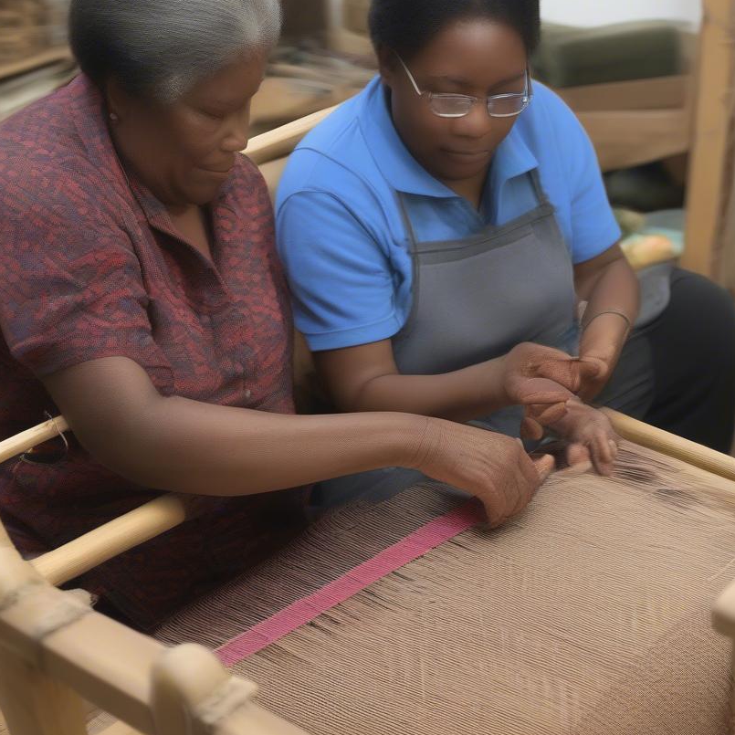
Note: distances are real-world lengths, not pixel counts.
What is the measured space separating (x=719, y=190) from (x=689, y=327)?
56 centimetres

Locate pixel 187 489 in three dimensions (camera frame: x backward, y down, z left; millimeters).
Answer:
(-1343, 136, 199)

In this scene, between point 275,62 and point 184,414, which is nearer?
point 184,414

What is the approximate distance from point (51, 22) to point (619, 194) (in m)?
1.56

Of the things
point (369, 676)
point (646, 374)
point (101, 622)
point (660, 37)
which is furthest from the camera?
point (660, 37)

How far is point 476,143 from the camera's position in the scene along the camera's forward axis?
5.31 feet

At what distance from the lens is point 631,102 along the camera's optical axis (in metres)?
2.78

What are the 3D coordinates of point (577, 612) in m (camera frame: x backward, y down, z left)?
(-1.30, 0.27, -0.23)

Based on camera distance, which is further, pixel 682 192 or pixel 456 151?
pixel 682 192

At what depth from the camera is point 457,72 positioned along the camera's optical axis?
61.5 inches

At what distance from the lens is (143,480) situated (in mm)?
1335

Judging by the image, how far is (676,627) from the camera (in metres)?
1.28

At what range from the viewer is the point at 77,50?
4.41 feet

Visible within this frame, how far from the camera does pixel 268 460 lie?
1.35m

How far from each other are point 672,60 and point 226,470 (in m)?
1.90

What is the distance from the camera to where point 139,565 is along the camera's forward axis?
5.05 feet

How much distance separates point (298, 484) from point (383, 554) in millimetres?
133

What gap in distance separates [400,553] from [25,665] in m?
0.50

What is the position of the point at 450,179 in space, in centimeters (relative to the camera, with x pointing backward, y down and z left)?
(-171, -27, -12)

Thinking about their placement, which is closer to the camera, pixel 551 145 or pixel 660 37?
pixel 551 145

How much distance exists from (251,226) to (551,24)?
1.71 metres

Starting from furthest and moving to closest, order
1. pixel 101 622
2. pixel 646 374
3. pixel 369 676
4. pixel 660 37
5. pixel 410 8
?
1. pixel 660 37
2. pixel 646 374
3. pixel 410 8
4. pixel 369 676
5. pixel 101 622

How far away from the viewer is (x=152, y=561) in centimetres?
154
